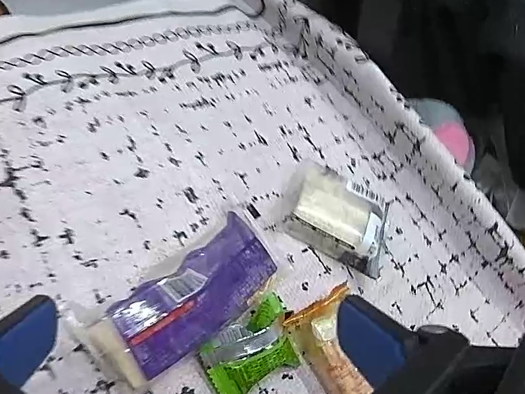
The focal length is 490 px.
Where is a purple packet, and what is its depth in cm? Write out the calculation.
Position in the image: (168, 317)
Edges: (167, 275), (214, 334)
Span in pixels = sqrt((214 - 167)^2 + (334 - 275)^2) = 75 px
Real span: about 3.8 cm
Depth = focal length * real span / span in pixels = 490 * 3.8 / 75 = 24.8 cm
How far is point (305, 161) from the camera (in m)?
0.34
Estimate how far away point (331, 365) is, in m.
0.25
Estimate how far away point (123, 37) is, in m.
0.38
